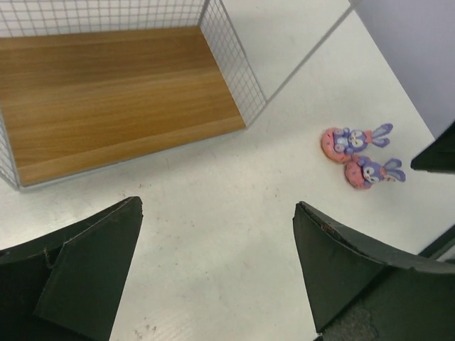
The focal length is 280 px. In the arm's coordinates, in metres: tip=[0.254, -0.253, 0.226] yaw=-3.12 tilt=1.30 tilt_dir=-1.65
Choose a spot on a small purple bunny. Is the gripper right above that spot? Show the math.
Small purple bunny: at (350, 141)
Going straight down, the gripper lands at: (159, 250)
Gap right in the picture ≈ 0.279 m
Gap up in the picture ≈ 0.183 m
Picture right, in the arm's axes = (cos(yaw), sin(yaw)) = (cos(-3.12), sin(-3.12)) = (-1.000, -0.022)
Picture up, in the arm's axes = (-sin(yaw), cos(yaw)) = (0.022, -1.000)
Move = gap right × picture right + gap up × picture up = 0.279 × (-1.000, -0.022) + 0.183 × (0.022, -1.000) = (-0.275, -0.189) m
Target = tip + move = (0.254, -0.253) + (-0.275, -0.189) = (-0.021, -0.442) m
Distance to move = √((-0.275)² + (-0.189)²) = 0.334 m
Lined up (within 0.02 m)? 0.334 ≥ 0.02, so no
